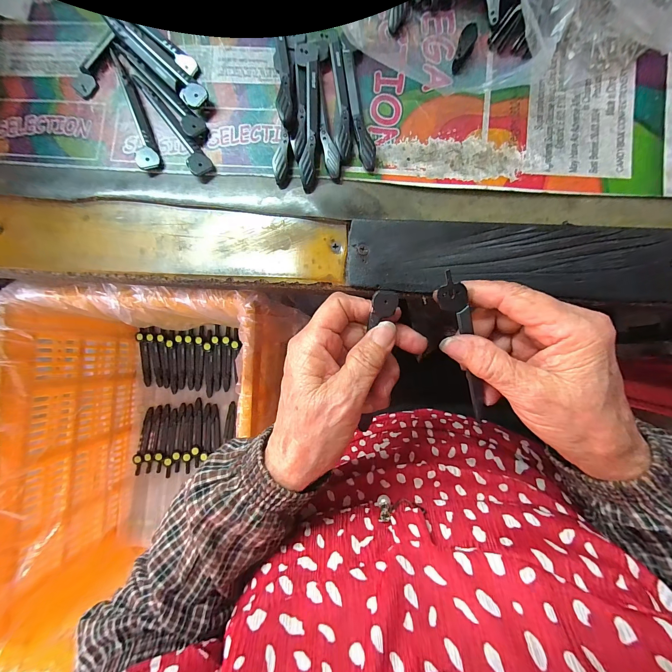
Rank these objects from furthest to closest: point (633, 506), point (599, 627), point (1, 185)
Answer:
point (1, 185), point (633, 506), point (599, 627)

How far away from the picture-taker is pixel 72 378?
48.2cm

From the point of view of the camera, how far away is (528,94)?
0.707 feet

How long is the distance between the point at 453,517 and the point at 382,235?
0.197 metres

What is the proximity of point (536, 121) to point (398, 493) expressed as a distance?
0.985ft

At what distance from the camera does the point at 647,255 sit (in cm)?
19.6

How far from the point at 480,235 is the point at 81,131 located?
0.322m

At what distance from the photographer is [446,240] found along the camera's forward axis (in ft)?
0.674

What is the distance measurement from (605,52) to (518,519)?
32.9cm

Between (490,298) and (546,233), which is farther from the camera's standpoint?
(546,233)

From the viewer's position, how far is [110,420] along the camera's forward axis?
1.827 ft

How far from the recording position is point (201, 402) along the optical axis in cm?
59.3

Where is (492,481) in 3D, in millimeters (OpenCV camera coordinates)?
(122, 114, 230)

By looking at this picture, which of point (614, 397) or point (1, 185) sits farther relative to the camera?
point (1, 185)

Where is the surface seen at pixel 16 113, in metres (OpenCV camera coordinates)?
(-0.264, -0.183, 0.243)

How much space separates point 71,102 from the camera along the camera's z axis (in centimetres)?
23.9

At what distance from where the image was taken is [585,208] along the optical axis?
209 mm

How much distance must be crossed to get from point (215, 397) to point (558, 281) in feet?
1.893

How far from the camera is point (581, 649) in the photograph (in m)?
0.131

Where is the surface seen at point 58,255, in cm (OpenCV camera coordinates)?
(-21.8, -6.3, 23.2)

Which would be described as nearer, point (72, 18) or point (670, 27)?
point (670, 27)

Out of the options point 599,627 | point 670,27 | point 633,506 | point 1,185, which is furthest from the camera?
point 1,185

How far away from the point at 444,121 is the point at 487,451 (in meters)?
0.272
